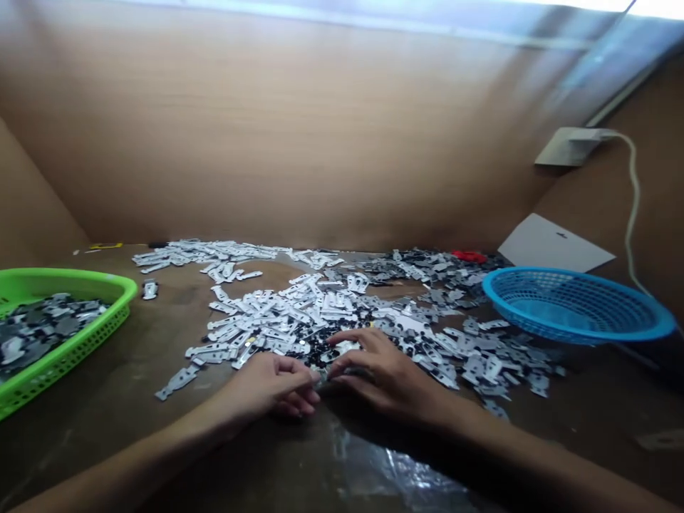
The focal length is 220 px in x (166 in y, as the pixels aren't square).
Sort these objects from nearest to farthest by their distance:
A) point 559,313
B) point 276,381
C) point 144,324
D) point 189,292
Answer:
point 276,381
point 144,324
point 189,292
point 559,313

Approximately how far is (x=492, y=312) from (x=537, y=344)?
97 millimetres

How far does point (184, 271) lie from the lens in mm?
487

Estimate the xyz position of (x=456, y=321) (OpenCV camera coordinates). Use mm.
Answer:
(215, 166, 463)

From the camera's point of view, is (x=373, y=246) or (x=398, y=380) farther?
(x=373, y=246)

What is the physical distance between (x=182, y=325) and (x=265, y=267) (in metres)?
0.244

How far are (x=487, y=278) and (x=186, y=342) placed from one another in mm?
593

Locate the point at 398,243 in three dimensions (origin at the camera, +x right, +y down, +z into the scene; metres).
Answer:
(0.169, -0.054, 0.715)

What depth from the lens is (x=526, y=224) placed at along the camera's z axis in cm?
67.4

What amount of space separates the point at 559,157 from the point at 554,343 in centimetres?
50.5

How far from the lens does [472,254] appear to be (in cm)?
69.5

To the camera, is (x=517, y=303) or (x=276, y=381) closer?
(x=276, y=381)

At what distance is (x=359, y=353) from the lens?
10.52 inches

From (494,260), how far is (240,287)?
2.357ft

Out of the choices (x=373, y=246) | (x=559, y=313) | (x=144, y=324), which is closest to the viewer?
(x=144, y=324)

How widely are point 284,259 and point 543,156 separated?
0.664 metres

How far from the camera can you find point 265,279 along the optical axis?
1.650 feet

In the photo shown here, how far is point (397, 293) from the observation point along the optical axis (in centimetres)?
52.1

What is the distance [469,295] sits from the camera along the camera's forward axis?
552mm

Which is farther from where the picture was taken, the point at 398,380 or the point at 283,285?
the point at 283,285

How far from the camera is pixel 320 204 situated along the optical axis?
0.598 meters

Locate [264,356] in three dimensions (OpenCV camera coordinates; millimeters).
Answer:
(-95, 162, 265)

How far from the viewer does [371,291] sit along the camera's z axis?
512 mm
